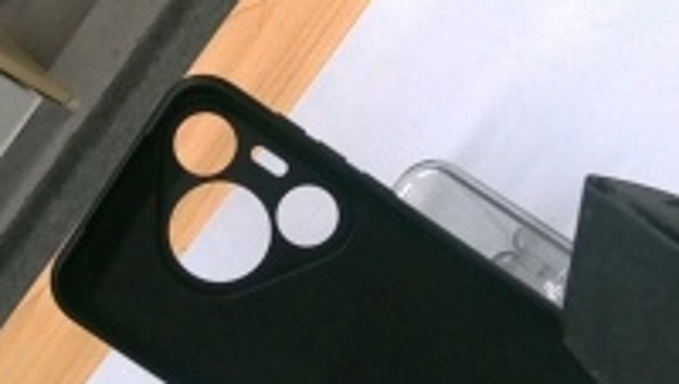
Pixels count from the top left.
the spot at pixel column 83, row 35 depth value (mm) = 1485
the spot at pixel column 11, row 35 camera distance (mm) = 1617
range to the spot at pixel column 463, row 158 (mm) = 293
